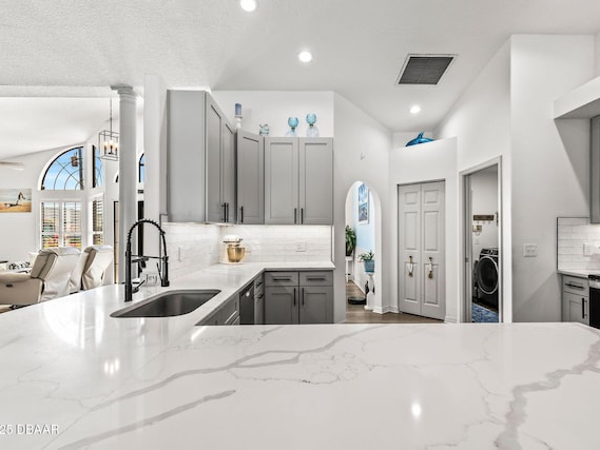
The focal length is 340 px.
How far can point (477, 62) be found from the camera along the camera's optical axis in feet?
11.5

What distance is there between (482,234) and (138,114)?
6565 millimetres

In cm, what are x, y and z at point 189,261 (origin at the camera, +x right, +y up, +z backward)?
(-101, -34, -310)

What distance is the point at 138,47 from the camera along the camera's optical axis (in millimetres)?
3186

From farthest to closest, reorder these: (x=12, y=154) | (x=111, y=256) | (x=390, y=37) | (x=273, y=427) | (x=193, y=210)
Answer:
(x=12, y=154), (x=111, y=256), (x=390, y=37), (x=193, y=210), (x=273, y=427)

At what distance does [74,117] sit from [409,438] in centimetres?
786

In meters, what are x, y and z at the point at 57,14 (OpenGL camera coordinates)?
(-1.91, 1.66, -2.70)

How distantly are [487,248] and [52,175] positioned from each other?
10010mm

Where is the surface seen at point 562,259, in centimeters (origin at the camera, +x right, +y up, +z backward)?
(238, -32, -296)

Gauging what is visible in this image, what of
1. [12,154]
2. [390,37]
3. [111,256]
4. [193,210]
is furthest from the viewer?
[12,154]

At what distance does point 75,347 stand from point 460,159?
4.42 metres

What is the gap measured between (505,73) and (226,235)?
3456 millimetres

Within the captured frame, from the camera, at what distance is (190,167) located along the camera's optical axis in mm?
2650

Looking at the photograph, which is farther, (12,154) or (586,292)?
(12,154)

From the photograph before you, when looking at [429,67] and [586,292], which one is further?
[429,67]

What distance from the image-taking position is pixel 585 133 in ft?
9.72

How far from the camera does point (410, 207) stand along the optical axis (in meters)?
5.02

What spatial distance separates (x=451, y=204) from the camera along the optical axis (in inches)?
176

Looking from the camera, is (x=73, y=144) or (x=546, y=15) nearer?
(x=546, y=15)

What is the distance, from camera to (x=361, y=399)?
66 centimetres

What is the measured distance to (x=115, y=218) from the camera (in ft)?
26.1

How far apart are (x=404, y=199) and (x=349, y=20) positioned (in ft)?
9.32

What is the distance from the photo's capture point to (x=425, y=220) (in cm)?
484
